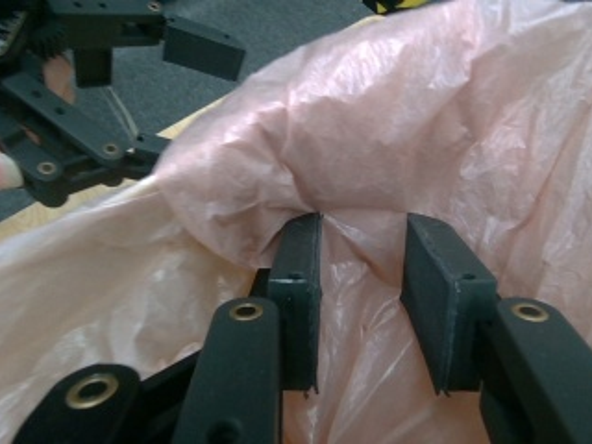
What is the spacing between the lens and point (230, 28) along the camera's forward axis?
1.39 meters

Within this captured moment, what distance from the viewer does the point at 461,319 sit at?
70 mm

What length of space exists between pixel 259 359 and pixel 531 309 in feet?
0.15

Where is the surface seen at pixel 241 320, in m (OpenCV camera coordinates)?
(-0.009, 0.016, 0.065)

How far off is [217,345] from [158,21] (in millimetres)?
192

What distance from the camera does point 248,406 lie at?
0.163 feet

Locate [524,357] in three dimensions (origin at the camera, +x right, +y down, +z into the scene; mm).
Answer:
(33, 20, 55)

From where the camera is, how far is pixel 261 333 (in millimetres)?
62

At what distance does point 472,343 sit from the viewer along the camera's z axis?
0.236ft

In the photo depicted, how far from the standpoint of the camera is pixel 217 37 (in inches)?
8.46

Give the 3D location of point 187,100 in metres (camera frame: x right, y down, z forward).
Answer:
(-0.333, -0.376, 1.275)

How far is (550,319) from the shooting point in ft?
0.21

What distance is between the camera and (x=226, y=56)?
0.22 meters

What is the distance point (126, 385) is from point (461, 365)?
0.06m

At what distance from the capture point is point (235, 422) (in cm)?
4.8
